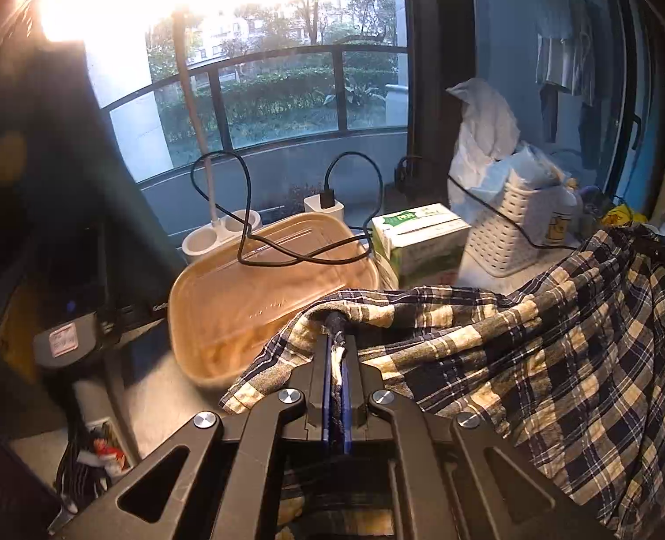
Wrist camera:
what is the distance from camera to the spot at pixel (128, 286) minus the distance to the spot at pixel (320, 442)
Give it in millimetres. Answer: 113 mm behind.
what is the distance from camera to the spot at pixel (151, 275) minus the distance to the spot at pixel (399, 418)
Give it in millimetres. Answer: 142 mm behind.
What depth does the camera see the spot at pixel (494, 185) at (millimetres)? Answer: I'd say 232 mm.
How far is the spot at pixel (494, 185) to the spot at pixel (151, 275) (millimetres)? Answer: Somewhere around 344 mm.
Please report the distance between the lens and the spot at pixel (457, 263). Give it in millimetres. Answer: 208 mm, roughly.
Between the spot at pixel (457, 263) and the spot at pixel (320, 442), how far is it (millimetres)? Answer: Close to 187 mm.
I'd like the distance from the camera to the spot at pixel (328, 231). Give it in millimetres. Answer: Looks like 219 mm.
